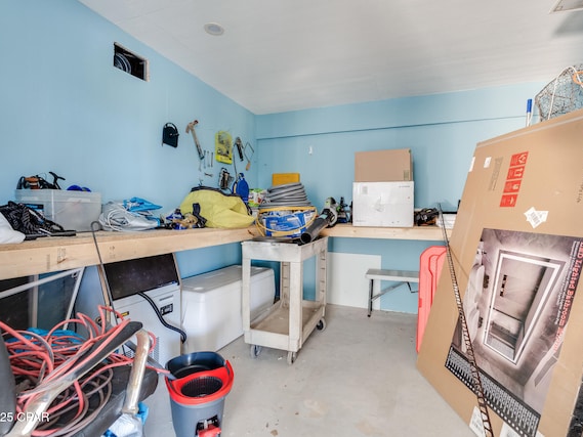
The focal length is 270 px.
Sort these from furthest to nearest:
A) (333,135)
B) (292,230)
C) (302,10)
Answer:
(333,135) > (292,230) > (302,10)

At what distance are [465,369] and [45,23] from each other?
2.87m

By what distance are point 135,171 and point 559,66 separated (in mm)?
3433

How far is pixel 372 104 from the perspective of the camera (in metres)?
2.96

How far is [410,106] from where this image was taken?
9.24ft

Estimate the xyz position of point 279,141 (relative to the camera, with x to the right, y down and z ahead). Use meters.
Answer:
(-0.15, -0.96, 3.40)

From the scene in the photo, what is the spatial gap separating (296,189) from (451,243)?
1.20 m

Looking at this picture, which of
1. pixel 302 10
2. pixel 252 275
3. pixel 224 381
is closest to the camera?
pixel 224 381

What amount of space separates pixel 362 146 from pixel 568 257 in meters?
2.27

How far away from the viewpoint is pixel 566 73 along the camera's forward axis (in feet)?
5.05

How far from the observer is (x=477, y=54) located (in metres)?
2.02

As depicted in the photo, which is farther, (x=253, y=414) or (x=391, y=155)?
(x=391, y=155)

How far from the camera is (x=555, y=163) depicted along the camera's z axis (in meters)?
1.18

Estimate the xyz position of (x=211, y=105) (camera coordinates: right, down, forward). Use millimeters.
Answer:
(-769, -1096, 2671)

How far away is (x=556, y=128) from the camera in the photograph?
3.96 feet

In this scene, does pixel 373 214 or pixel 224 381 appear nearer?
pixel 224 381

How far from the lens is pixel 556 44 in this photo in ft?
6.08

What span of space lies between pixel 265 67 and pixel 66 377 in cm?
235

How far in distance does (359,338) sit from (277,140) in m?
2.41

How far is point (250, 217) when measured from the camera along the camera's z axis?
2116 millimetres

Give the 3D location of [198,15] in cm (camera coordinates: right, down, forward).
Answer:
(-57, -125, 170)

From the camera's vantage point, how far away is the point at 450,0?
1.49 metres

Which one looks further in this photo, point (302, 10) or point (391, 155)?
point (391, 155)
